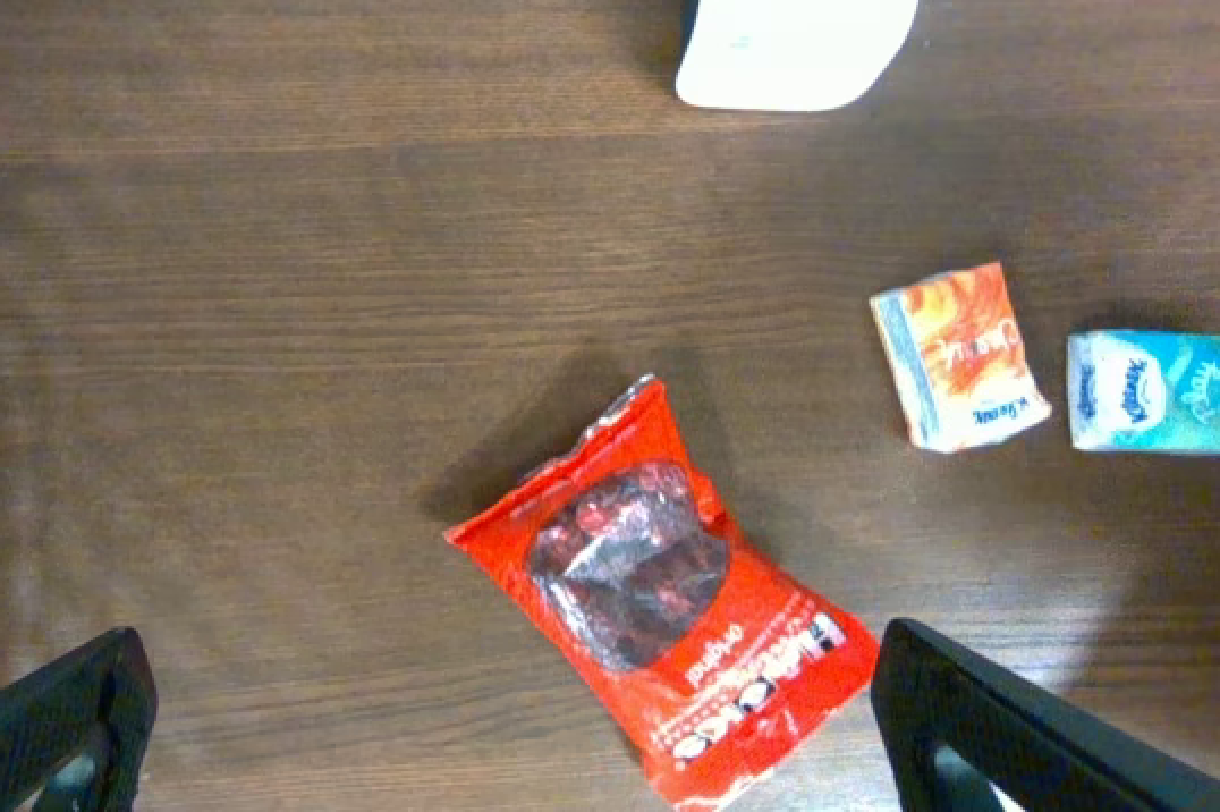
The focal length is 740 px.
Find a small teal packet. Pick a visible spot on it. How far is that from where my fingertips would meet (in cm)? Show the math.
Where the fingertips would meet: at (513, 666), depth ≈ 9.5 cm
Small teal packet: at (1155, 382), depth ≈ 32.8 cm
Ahead = object depth - fingertip depth = 32.8 - 9.5 = 23.3 cm
Right of the fingertips ≈ 28.7 cm
Down from the fingertips ≈ -4.4 cm
Distance = √(ahead² + right² + down²) = √(23.3² + 28.7² + (-4.4)²) = 37.2 cm
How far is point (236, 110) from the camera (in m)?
0.349
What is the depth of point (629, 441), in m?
0.314
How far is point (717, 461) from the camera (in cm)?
34.5
